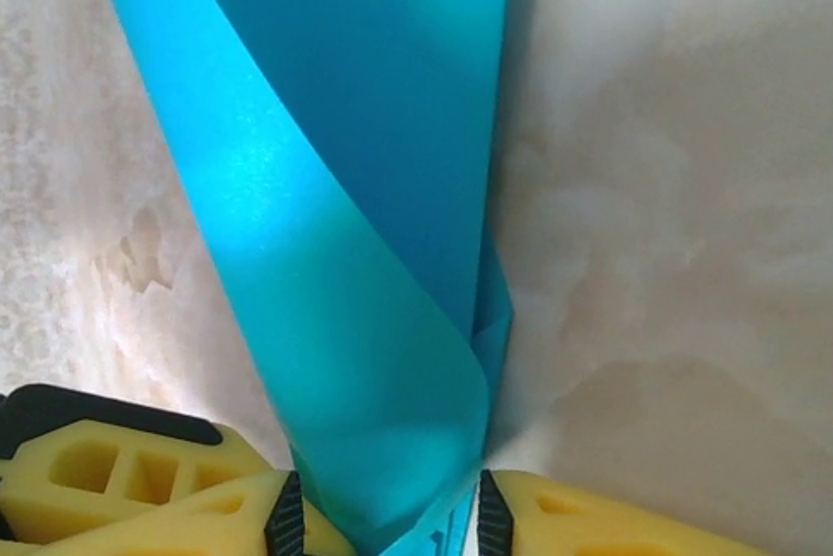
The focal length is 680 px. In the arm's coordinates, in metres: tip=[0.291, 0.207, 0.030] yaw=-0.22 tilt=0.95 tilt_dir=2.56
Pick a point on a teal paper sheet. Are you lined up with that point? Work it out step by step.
Teal paper sheet: pixel (312, 16)
Going straight down, the gripper lands at: (464, 472)
Error right in the picture: about -0.027 m
Error up in the picture: about 0.069 m
Picture right, in the arm's axes = (cos(yaw), sin(yaw)) = (cos(-0.22), sin(-0.22)) = (0.976, -0.218)
Picture up, in the arm's axes = (-sin(yaw), cos(yaw)) = (0.218, 0.976)
Move = error right * picture right + error up * picture up = -0.027 * (0.976, -0.218) + 0.069 * (0.218, 0.976) = (-0.011, 0.073) m
Target = tip + move = (0.291, 0.207) + (-0.011, 0.073) = (0.280, 0.280) m
Length of the move = sqrt((-0.011)^2 + 0.073^2) = 0.074 m
Lined up (within 0.02 m)? 0.074 >= 0.02, so no
